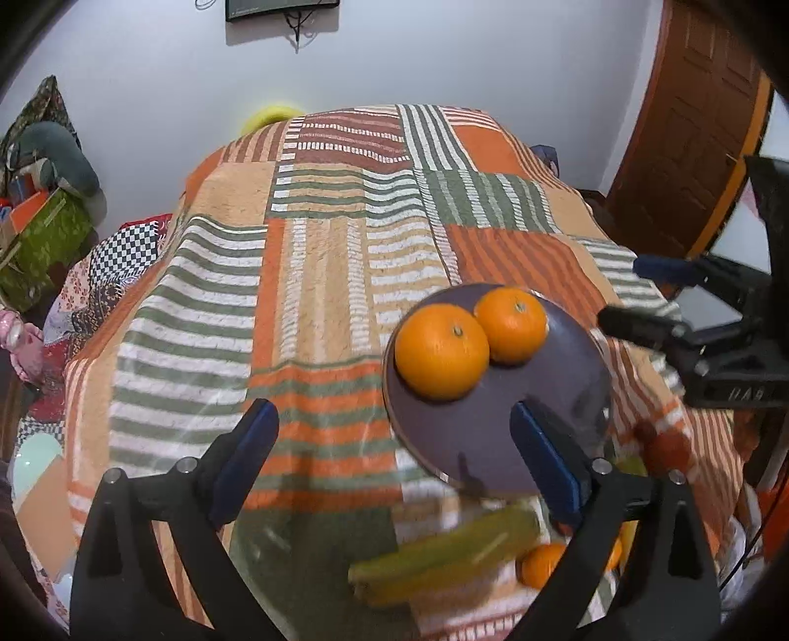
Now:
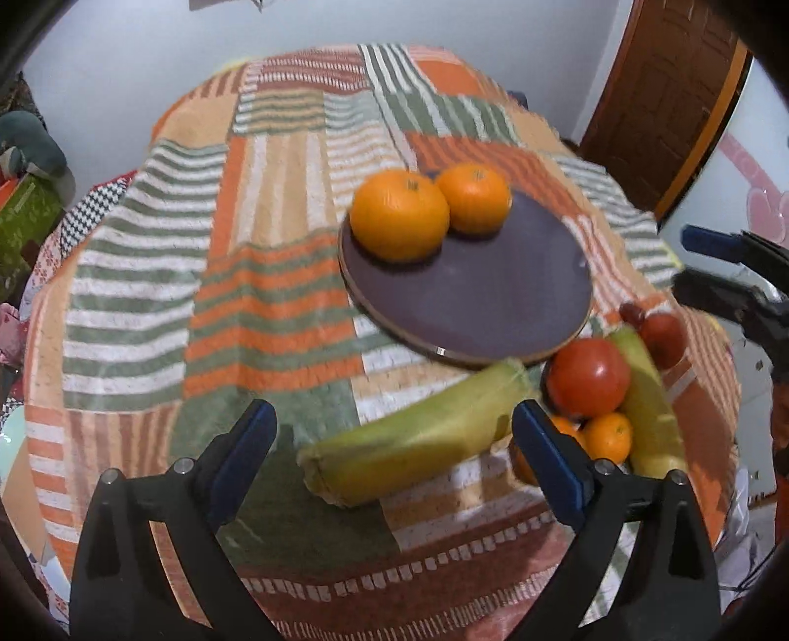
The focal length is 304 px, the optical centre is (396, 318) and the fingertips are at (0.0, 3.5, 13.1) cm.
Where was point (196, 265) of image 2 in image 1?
[239, 371]
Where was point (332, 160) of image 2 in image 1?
[373, 260]
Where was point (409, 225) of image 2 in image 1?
[451, 368]
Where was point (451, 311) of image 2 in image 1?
[482, 446]
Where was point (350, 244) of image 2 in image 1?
[394, 375]
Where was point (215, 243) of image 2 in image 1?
[258, 350]
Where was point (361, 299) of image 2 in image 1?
[403, 437]
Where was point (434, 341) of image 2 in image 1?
[465, 481]
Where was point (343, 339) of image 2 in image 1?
[385, 470]
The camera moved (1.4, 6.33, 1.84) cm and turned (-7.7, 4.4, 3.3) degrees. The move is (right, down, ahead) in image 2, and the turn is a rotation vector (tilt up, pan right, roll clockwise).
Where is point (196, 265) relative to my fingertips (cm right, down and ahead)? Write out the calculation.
In image 1: (239, 371)
Lens distortion: too large to triangulate
Depth ≈ 20.0 cm
Right of the camera ≈ -15.9 cm
Down from the camera ≈ -4.2 cm
From the fingertips = (right, down, depth) − fingertips = (-15.9, -4.2, 20.0) − (0.0, 3.5, 13.1) = (-15.9, -7.7, 6.9) cm
Between the fingers? no
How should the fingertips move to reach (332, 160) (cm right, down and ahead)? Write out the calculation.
In image 1: (373, 260)
Lens distortion: too large to triangulate
Depth ≈ 27.6 cm
Right of the camera ≈ -6.5 cm
Down from the camera ≈ -16.0 cm
From the fingertips = (right, down, depth) − fingertips = (-6.5, -16.0, 27.6) − (0.0, 3.5, 13.1) = (-6.5, -19.5, 14.5) cm
Between the fingers? no
